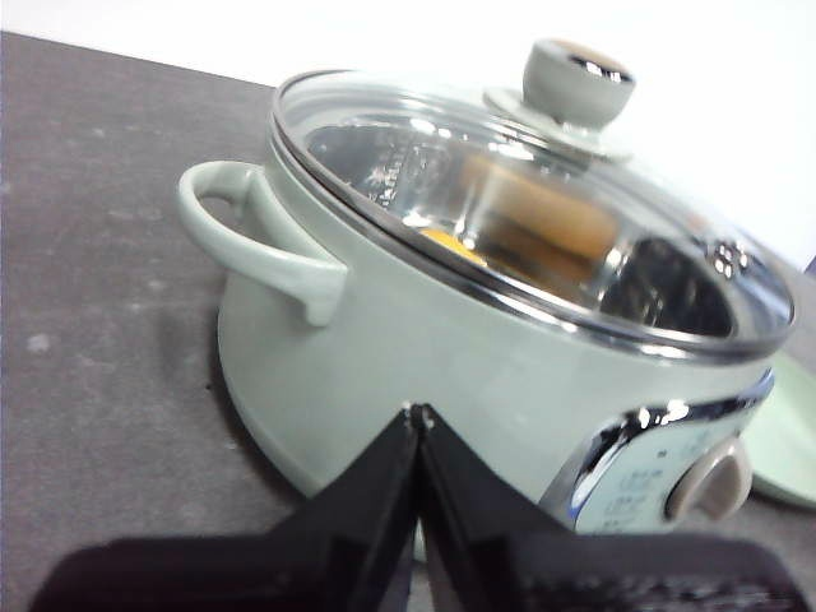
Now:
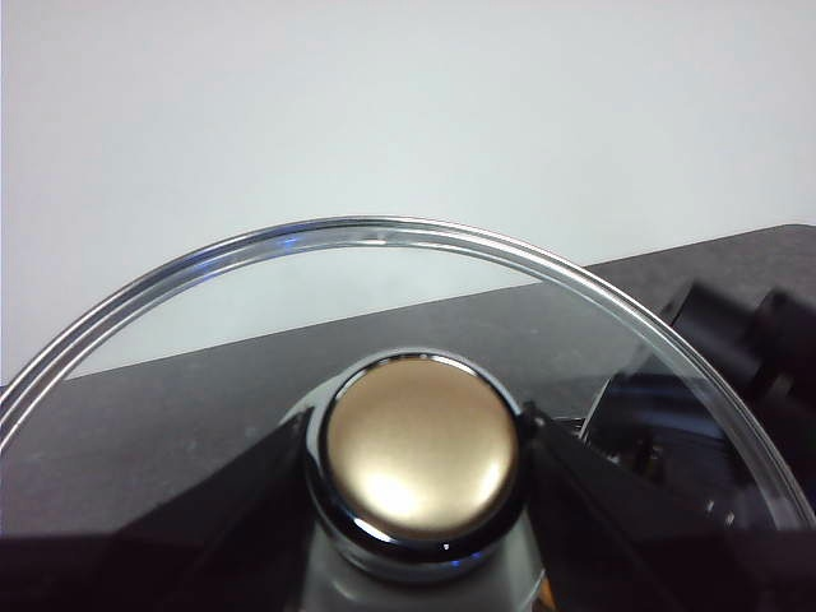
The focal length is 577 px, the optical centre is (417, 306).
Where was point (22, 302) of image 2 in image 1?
out of view
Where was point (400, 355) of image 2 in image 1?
moved
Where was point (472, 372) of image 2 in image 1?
moved
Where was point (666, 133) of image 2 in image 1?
out of view
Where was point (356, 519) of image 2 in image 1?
moved
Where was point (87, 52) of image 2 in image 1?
out of view
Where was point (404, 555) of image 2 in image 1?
moved
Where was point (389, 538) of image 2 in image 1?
moved
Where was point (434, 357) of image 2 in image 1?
moved
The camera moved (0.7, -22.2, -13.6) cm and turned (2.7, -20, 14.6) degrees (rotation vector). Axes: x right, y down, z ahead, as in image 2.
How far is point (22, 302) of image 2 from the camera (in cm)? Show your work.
In image 1: out of view, so can't triangulate
Estimated depth ≈ 74.5 cm
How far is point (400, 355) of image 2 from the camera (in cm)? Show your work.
In image 1: it moved, so can't triangulate
Estimated depth ≈ 11.6 cm
